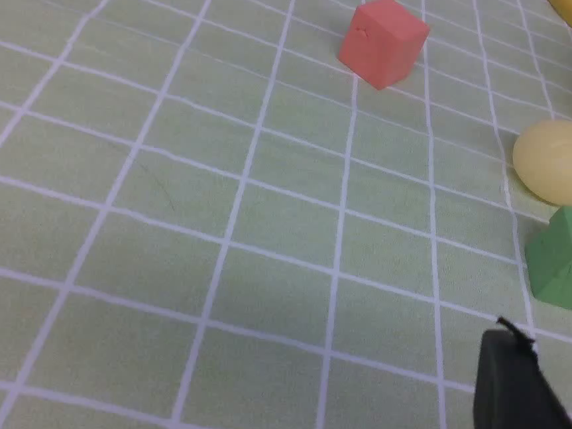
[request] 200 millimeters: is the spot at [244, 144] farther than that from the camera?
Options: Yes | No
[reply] Yes
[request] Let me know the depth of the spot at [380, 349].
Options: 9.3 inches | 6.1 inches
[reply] 9.3 inches
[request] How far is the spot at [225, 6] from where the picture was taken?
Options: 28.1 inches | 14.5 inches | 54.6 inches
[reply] 14.5 inches
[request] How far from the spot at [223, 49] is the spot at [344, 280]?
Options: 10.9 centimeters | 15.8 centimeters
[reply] 15.8 centimeters
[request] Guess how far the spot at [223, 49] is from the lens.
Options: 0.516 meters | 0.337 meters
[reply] 0.337 meters
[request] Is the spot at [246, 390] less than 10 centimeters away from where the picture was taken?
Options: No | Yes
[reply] No
